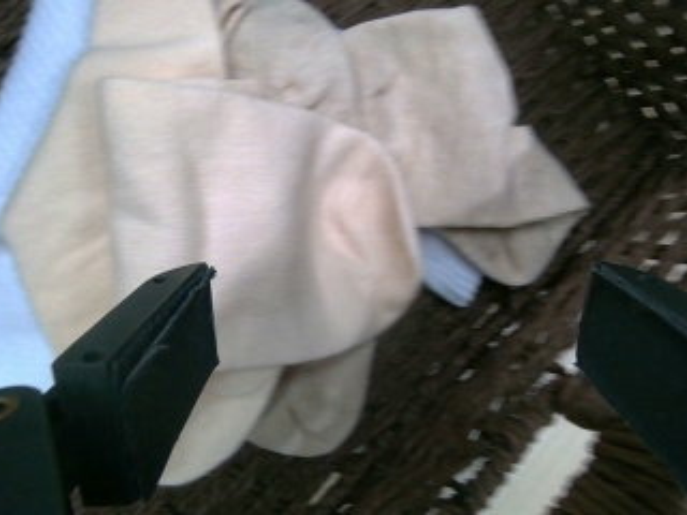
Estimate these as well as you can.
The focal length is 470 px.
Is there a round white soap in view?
No.

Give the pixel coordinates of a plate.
There isn't a plate in this view.

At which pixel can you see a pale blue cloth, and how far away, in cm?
<26, 106>, 14.4 centimeters

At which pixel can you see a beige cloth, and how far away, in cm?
<273, 215>, 14.1 centimeters

